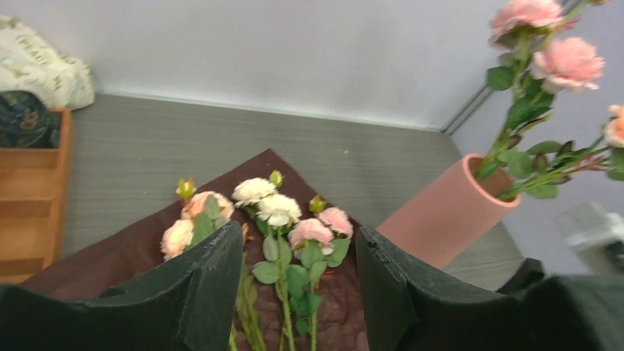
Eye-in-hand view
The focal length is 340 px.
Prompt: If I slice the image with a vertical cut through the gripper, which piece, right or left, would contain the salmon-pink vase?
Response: right

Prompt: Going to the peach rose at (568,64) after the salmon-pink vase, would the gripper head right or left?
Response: right

